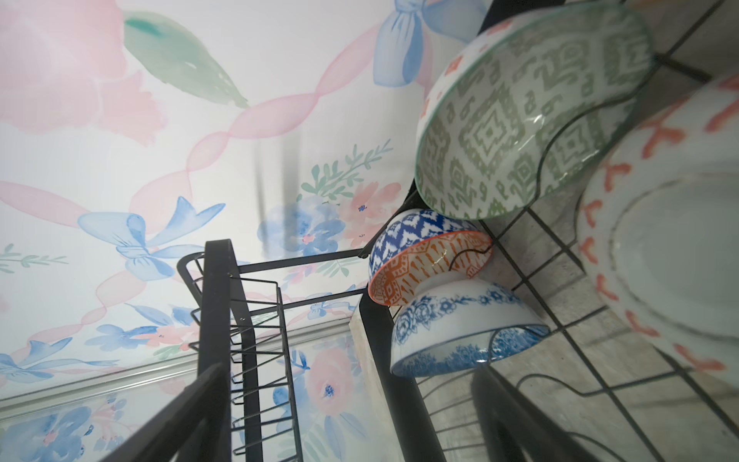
### Considering only vertical motion in the image, which direction moves the gripper away from the grey-green patterned bowl @ column 563, row 58?
down

### If the orange-white patterned bowl @ column 422, row 239 were picked up and set down at the grey-green patterned bowl @ column 563, row 58, which way would it have moved across the image: left or right?
right

### Which way in the image, up or down, should the robot move the grey-green patterned bowl @ column 563, row 58 to put it at the orange-white patterned bowl @ column 422, row 239?
down

### Does a forward move of 20 cm take the gripper's fingertips past the orange-white patterned bowl @ column 422, row 239? Write 1 for yes and 0 for no.
1

